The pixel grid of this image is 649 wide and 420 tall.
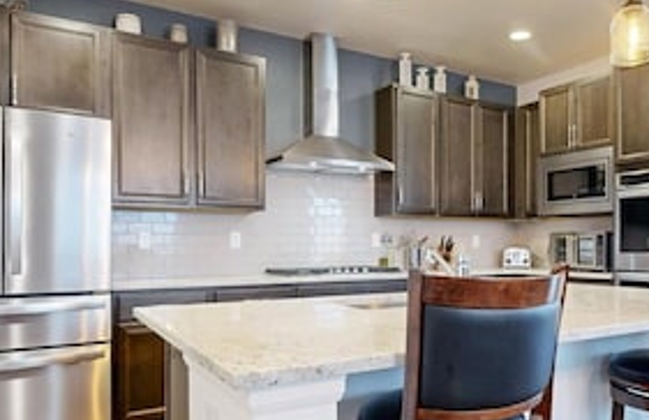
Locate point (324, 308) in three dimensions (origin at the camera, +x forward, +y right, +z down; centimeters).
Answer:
(203, 1, 34)

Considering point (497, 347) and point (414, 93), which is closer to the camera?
point (497, 347)

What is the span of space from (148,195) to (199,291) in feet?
2.20

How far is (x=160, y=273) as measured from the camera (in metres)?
3.96

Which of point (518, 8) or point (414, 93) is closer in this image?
point (518, 8)

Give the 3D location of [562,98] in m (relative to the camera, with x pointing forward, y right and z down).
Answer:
(4.64, 1.84, -0.83)

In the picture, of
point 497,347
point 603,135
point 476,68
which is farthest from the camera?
point 476,68

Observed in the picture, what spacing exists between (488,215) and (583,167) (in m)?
0.85

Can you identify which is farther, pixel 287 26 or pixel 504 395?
pixel 287 26

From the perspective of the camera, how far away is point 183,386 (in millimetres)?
1653

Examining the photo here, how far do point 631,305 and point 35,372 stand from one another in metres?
2.58

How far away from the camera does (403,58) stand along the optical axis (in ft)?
16.0

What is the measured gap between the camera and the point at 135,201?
143 inches

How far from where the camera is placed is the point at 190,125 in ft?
12.5

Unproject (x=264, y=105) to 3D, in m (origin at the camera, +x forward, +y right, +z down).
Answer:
(4.10, -0.36, -0.63)

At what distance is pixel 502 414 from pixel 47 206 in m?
2.51

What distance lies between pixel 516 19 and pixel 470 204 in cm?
141

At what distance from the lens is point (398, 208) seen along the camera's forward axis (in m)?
4.61

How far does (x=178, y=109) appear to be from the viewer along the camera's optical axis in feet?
12.4

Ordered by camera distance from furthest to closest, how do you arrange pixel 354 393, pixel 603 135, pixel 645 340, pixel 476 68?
1. pixel 476 68
2. pixel 603 135
3. pixel 645 340
4. pixel 354 393

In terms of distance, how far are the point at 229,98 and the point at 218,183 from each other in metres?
0.53

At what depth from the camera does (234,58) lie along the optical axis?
3.99 m

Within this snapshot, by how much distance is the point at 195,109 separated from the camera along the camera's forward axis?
384 centimetres
